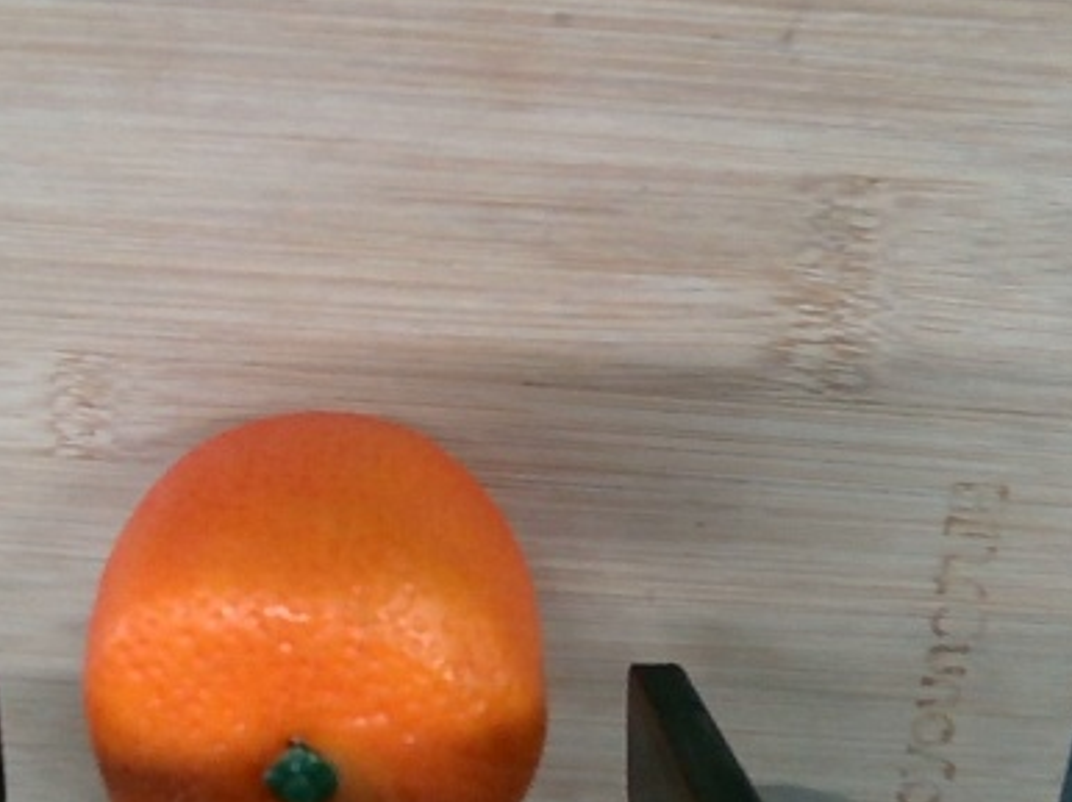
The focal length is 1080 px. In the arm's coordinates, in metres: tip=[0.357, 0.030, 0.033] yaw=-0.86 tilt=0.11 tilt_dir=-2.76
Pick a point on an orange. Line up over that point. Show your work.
Orange: pixel (317, 670)
Going straight down, the gripper lands at: (318, 737)
Gap right in the image ≈ 0.004 m
Gap up in the image ≈ 0.026 m
Image right, in the arm's axes = (cos(yaw), sin(yaw)) = (cos(-0.86), sin(-0.86)) = (0.652, -0.758)
Image up, in the arm's axes = (-sin(yaw), cos(yaw)) = (0.758, 0.652)
Move = gap right × image right + gap up × image up = 0.004 × (0.652, -0.758) + 0.026 × (0.758, 0.652) = (0.022, 0.014) m
Goal = tip + move = (0.357, 0.030) + (0.022, 0.014) = (0.379, 0.044) m
Length of the move = √(0.022² + 0.014²) = 0.026 m
Lined up already (within 0.02 m)? 0.026 ≥ 0.02, so no
